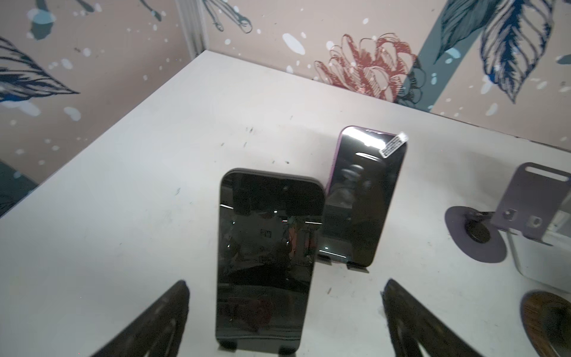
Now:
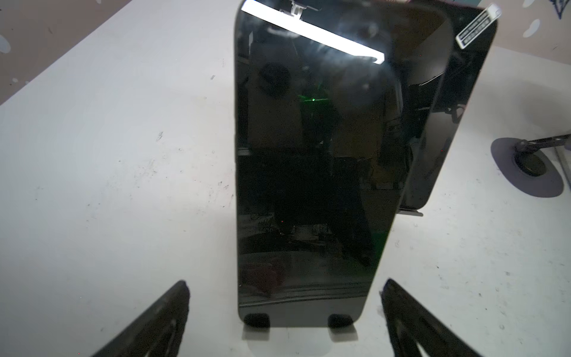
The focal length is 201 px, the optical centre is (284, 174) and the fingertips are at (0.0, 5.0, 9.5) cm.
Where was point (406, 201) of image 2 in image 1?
[356, 260]
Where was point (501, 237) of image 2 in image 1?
[443, 296]
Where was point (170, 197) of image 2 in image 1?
[179, 241]
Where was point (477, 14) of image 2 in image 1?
[392, 138]
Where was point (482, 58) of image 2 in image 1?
[399, 163]
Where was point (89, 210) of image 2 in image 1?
[120, 248]
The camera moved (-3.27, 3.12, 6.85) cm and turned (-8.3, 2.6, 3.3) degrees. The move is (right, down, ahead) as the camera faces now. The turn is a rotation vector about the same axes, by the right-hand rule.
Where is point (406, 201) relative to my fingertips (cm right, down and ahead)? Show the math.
Same point in image 1: (356, 260)
Lens distortion: small
With the camera's turn undone = (356, 260) rotated by (8.3, -2.6, -3.3) degrees = (346, 223)
Shift in x = 346 - 406 = -60 px
Pixels from centre = 346 - 284 = 62 px
Depth = (focal length * move right - pixels from centre * move ahead) / shift = (201 * (-3.27) - 62 * 6.85) / (-60) = (-657.27 - 424.7) / (-60) = -1081.97 / (-60) = 18.0 cm
Right of the camera = (x - centre x) * depth / focal length = (406 - 284) * 18.0 / 201 = 10.9 cm
Down from the camera = (y - centre y) * depth / focal length = (201 - 174) * 18.0 / 201 = 2.4 cm
From the fingertips = (right, down, depth) - fingertips = (10.9, 2.4, 18.0) - (0.0, 5.0, 9.5) = (10.9, -2.6, 8.5) cm
Would closing now pinch that exact spot? no
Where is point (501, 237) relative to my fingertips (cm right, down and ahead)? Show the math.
Same point in image 1: (443, 296)
Lens distortion: small
With the camera's turn undone = (443, 296) rotated by (8.3, -2.6, -3.3) degrees = (424, 248)
Shift in x = 424 - 501 = -77 px
Pixels from centre = 424 - 284 = 140 px
Depth = (focal length * move right - pixels from centre * move ahead) / shift = (201 * (-3.27) - 140 * 6.85) / (-77) = (-657.27 - 959) / (-77) = -1616.27 / (-77) = 21.0 cm
Right of the camera ≈ 22.8 cm
Down from the camera ≈ 6.2 cm
From the fingertips = (right, down, depth) - fingertips = (22.8, 6.2, 21.0) - (0.0, 5.0, 9.5) = (22.8, 1.2, 11.5) cm
Would closing now pinch that exact spot? no
